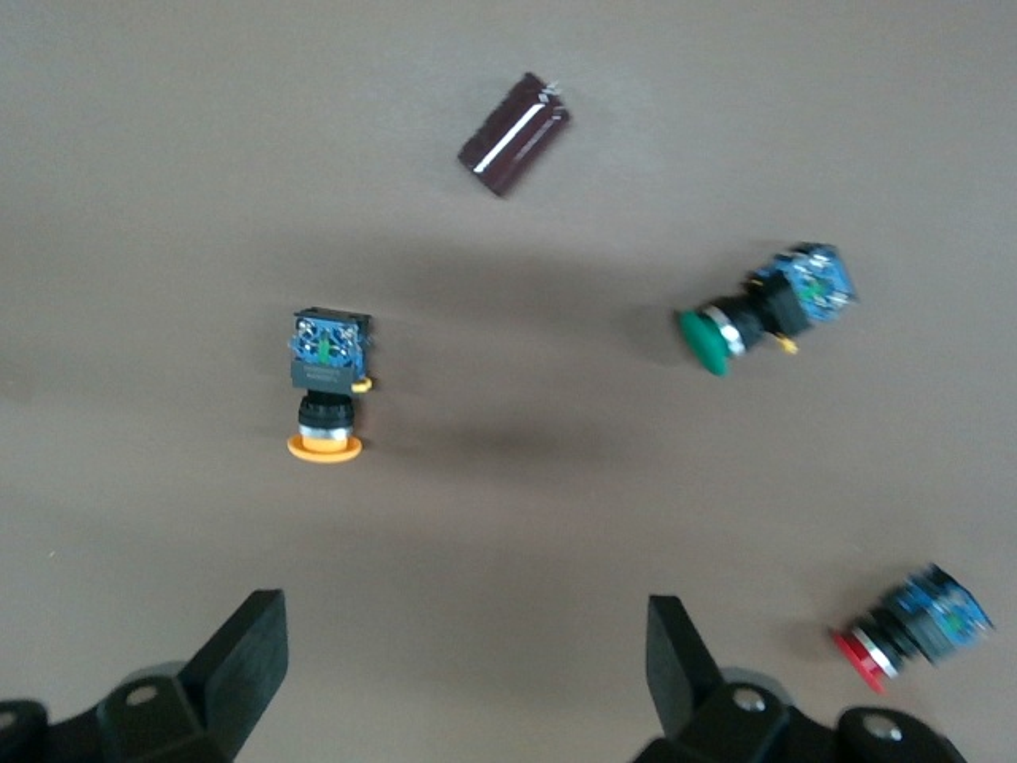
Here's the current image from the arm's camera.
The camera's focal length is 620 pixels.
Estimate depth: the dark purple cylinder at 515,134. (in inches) 11.1
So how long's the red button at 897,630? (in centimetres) 7.6
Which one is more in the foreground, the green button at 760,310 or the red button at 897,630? green button
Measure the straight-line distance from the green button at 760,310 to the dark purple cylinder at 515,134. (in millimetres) 147
